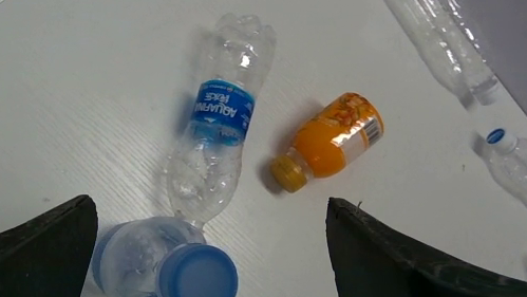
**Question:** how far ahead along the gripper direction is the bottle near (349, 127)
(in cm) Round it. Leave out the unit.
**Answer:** 21

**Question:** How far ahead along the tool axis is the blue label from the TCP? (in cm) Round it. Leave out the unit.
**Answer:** 20

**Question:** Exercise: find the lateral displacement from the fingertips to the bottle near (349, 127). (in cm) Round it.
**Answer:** right 13

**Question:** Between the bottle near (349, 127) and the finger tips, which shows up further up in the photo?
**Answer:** the bottle near (349, 127)

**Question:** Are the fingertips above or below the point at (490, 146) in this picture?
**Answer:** below

